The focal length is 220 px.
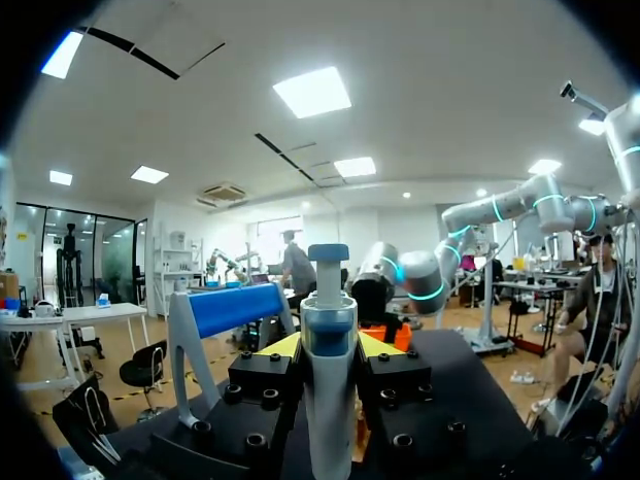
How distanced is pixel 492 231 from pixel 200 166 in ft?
22.178

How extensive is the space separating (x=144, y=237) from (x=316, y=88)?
15.417 feet

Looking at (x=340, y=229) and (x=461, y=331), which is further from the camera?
(x=340, y=229)

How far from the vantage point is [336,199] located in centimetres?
486.9

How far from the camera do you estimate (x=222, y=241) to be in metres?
5.558

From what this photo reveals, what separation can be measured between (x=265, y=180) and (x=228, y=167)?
0.867 metres

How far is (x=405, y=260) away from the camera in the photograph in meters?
0.497

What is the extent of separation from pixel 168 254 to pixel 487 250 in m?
5.429

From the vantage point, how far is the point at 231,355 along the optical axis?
218.5 cm

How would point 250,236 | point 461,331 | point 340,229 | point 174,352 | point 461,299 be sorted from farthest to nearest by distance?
point 250,236
point 340,229
point 461,299
point 461,331
point 174,352

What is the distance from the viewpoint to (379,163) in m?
3.302

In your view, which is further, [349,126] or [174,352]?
[349,126]

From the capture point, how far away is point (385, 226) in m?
5.468

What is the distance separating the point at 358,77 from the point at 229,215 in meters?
5.047

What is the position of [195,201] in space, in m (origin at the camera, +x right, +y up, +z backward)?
(-2.897, 0.931, -4.453)

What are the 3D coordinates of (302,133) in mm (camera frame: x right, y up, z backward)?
(-222, 1313, -2461)

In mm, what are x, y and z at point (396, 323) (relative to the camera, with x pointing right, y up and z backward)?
(137, -150, -356)

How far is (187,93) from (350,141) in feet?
6.833

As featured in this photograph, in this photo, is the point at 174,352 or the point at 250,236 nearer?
the point at 174,352

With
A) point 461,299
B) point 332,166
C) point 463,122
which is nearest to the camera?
point 463,122

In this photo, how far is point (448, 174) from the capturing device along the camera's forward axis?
3.536 m

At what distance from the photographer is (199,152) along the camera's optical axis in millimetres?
2531

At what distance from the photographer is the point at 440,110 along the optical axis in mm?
1844
